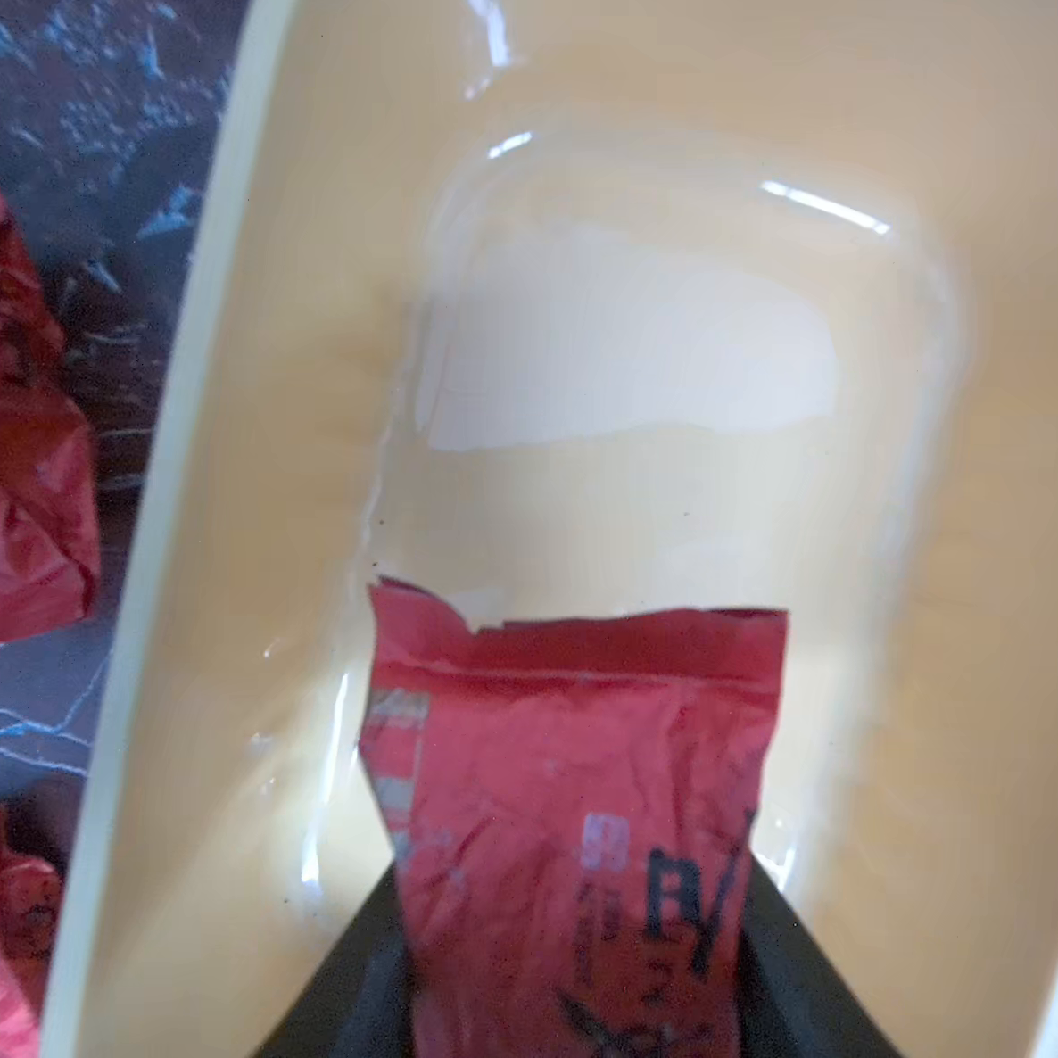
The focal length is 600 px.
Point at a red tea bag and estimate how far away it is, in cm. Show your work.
Pixel: (563, 748)
Edges: (384, 818), (746, 846)
Size in the image = √((746 - 384)² + (846 - 818)²) = 363 px
True size ≈ 4.3 cm
Depth = focal length · true size / size in the image = 600 · 4.3 / 363 = 7.1 cm
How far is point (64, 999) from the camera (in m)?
0.097
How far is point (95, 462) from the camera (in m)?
0.154
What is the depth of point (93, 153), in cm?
15.0
